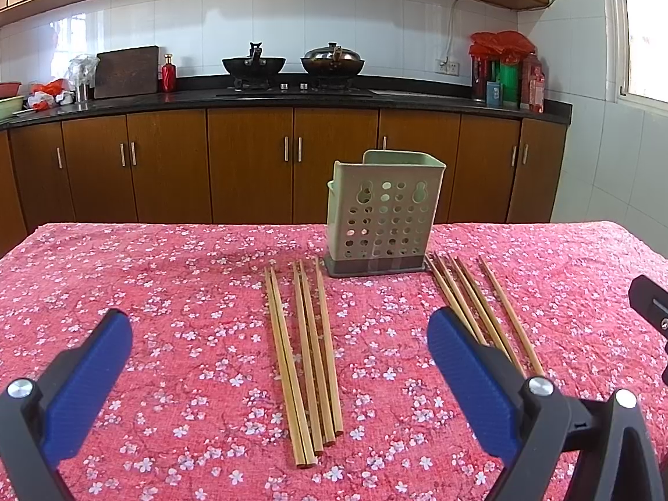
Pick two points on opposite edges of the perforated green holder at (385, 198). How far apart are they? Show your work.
True size ≈ 15.6 cm
Edge pixels: (382, 273), (387, 150)
Size in the image = sqrt((387 - 382)^2 + (273 - 150)^2) = 123 px
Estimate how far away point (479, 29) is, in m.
1.85
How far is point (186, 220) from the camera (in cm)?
169.2
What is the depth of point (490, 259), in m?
0.47
